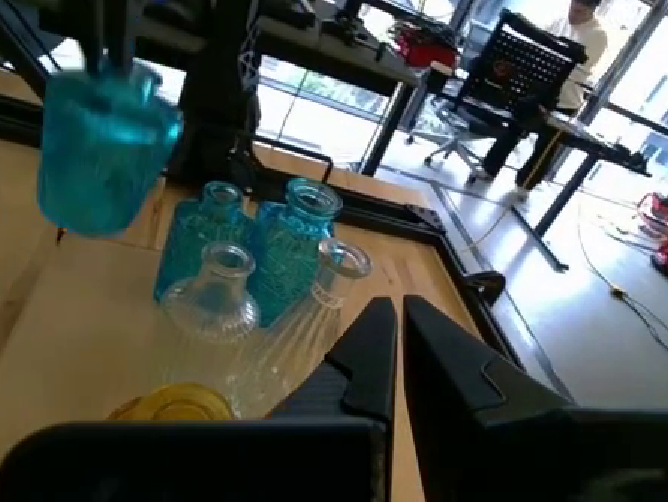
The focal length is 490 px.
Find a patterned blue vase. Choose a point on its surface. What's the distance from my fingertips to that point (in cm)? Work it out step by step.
Where the fingertips would meet: at (399, 317), depth ≈ 10.9 cm
Patterned blue vase: at (111, 123), depth ≈ 25.1 cm
Forward = object depth - fingertip depth = 25.1 - 10.9 = 14.2 cm
Right of the fingertips ≈ -13.6 cm
Down from the fingertips ≈ -7.6 cm
Straight-line distance = √(forward² + right² + down²) = √(14.2² + (-13.6)² + (-7.6)²) = 21.1 cm
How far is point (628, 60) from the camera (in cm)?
412.9
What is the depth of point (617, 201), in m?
4.82
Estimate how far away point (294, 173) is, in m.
0.77
